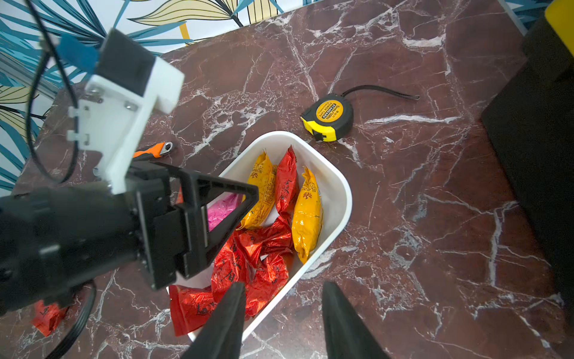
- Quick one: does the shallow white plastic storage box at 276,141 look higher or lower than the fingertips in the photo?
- higher
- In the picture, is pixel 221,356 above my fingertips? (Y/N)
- N
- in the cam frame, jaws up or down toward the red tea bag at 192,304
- down
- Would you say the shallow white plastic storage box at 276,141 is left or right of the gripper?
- left
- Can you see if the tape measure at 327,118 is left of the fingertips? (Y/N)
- N
